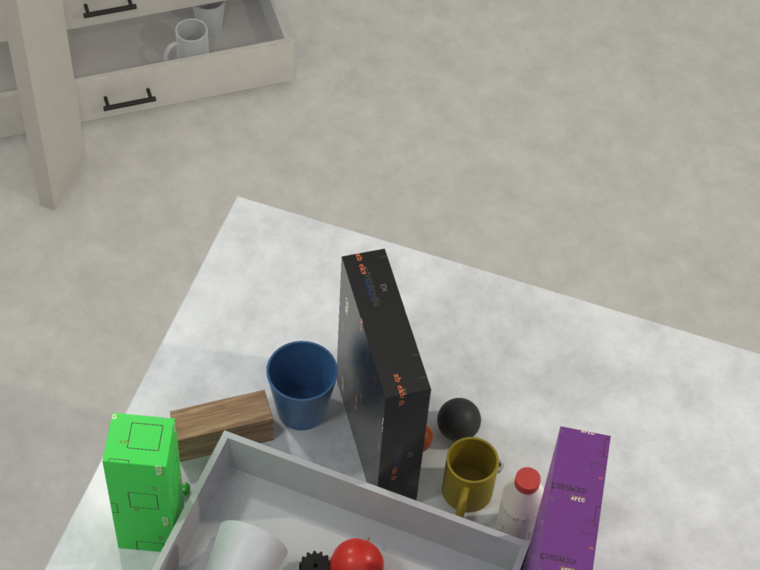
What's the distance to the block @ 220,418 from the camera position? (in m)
2.06
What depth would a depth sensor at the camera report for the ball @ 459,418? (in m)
2.08
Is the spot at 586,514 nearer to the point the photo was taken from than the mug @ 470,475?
Yes
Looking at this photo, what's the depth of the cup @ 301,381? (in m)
2.14
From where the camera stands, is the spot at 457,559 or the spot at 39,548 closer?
spot at 457,559
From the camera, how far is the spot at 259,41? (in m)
3.61
